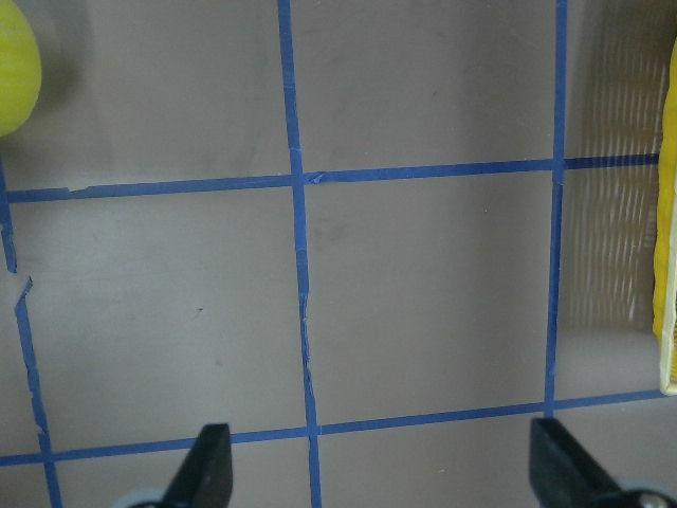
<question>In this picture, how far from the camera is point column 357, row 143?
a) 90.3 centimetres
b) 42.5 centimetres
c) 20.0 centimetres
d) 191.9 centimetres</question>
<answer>b</answer>
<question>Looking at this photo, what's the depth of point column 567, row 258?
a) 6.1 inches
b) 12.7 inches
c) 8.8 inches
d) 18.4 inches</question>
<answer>d</answer>
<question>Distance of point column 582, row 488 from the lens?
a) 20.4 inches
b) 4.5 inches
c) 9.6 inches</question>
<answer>b</answer>
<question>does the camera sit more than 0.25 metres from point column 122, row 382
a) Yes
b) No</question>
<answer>a</answer>
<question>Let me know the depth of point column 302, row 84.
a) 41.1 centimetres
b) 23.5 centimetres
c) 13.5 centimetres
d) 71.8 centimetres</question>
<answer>a</answer>
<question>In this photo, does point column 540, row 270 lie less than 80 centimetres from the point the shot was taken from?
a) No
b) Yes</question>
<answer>b</answer>
